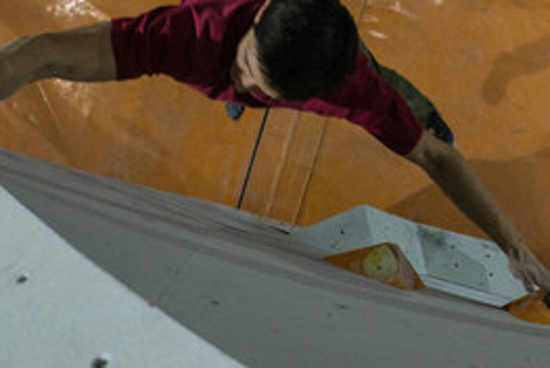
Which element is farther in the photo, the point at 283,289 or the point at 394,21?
the point at 394,21

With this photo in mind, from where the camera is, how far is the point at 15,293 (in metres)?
1.16

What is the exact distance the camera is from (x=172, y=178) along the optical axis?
4.46 meters

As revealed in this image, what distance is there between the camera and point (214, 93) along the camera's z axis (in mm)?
2259

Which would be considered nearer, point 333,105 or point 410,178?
point 333,105

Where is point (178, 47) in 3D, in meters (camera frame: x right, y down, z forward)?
(-0.34, -0.50, 2.04)

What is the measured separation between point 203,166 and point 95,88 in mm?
1040

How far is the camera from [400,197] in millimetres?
4316

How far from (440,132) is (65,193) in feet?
9.52

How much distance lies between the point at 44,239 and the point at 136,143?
3.38 meters

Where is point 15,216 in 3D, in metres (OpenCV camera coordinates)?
(-0.53, 0.05, 1.30)

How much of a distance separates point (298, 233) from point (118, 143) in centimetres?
212

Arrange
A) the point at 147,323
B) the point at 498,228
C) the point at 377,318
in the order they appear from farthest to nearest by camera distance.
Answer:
the point at 498,228, the point at 377,318, the point at 147,323

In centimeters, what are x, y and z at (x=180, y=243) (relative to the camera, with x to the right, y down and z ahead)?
(-21, 13, 139)

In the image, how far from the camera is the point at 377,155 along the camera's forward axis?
4.33 metres

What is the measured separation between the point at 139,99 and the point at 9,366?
11.9 ft

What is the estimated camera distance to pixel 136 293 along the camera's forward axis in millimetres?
1029

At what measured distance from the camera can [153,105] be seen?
4498mm

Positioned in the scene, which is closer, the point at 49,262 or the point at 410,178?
the point at 49,262

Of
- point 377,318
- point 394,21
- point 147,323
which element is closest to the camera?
point 147,323

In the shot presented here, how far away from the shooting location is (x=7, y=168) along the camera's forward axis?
1671mm

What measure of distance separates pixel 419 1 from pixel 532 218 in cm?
197

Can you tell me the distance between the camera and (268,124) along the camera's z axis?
172 inches
